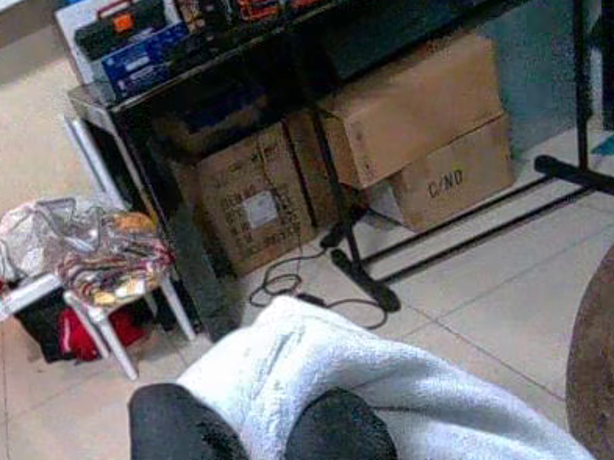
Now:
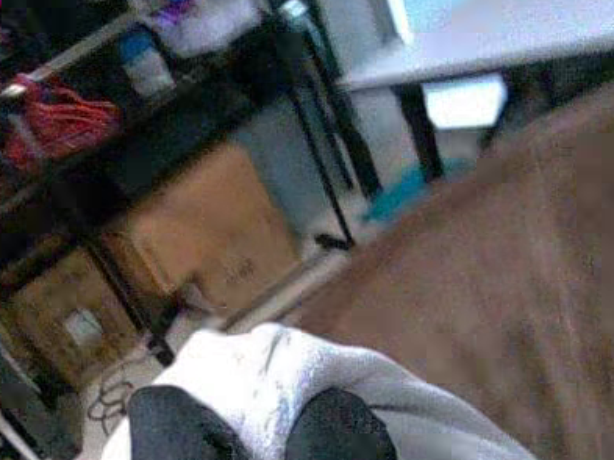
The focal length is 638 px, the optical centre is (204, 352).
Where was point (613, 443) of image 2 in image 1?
out of view
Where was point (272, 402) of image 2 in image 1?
moved
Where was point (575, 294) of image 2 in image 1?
out of view
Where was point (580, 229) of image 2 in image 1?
out of view
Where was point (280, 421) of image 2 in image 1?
moved
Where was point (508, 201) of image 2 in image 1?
out of view
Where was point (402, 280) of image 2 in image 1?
out of view
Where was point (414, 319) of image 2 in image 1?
out of view
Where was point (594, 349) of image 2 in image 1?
out of view
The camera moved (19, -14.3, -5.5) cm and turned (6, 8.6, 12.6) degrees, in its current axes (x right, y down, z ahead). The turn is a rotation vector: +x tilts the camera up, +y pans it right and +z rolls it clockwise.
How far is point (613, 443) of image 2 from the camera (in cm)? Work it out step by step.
In image 1: out of view, so can't triangulate
Estimated depth ≈ 49.6 cm
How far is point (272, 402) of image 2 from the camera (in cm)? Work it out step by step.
In image 1: it moved, so can't triangulate
Estimated depth ≈ 8.4 cm
